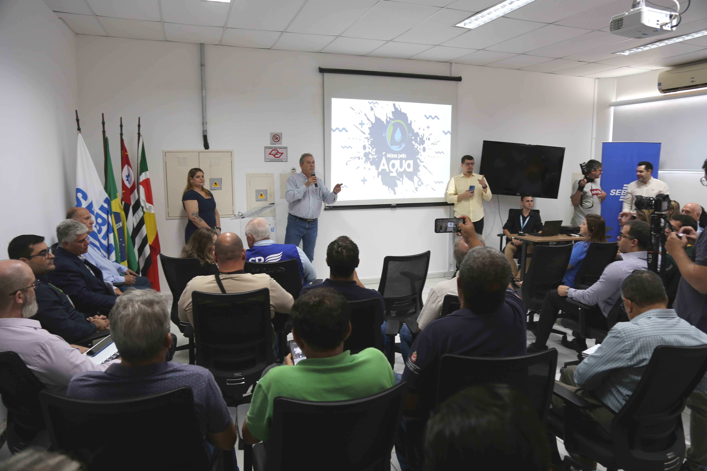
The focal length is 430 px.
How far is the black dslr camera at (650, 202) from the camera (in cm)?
290.6
